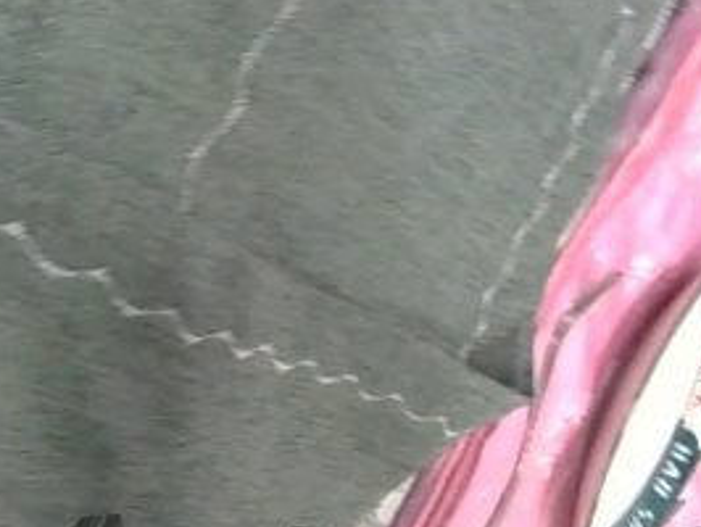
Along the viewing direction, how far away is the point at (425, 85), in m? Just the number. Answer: 0.289
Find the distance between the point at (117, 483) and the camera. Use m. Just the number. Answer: 0.223
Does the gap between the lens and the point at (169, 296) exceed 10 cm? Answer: Yes
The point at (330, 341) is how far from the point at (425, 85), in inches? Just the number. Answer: 2.8
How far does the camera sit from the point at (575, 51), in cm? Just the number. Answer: 35.6
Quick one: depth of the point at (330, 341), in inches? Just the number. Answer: 11.1
